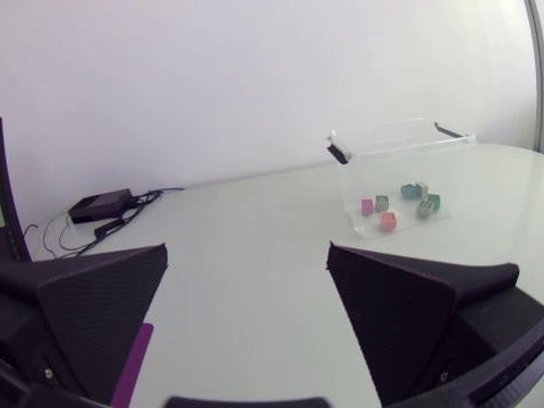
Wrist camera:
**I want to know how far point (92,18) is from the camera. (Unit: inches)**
Around 21 inches.

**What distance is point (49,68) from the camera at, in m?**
Around 0.60 meters.

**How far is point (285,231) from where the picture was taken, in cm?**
Around 54 centimeters.

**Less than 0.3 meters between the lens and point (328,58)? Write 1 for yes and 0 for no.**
0

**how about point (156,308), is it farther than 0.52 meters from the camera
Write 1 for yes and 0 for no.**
0

